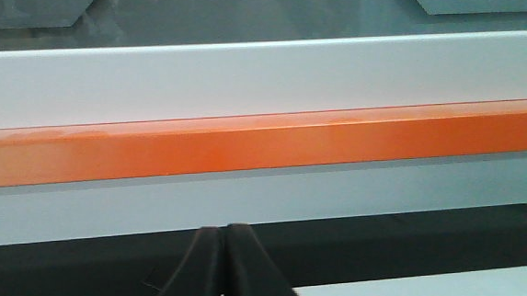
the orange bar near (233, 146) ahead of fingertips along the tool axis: 10 centimeters
